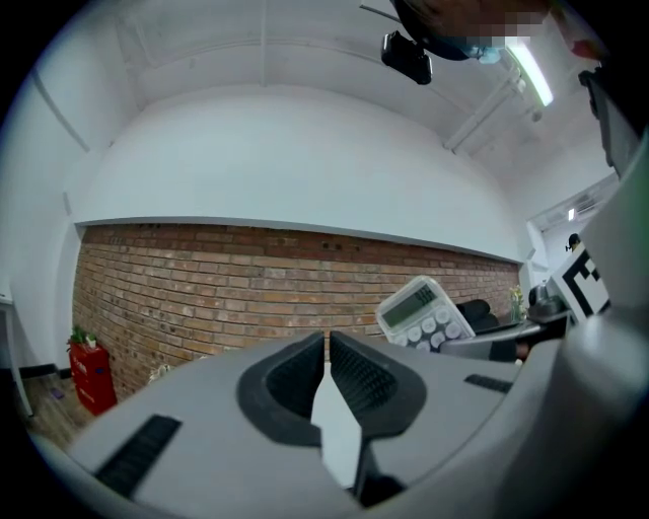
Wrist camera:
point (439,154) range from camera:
121.4 cm.
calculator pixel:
(424,310)
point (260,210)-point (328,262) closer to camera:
Point (260,210).
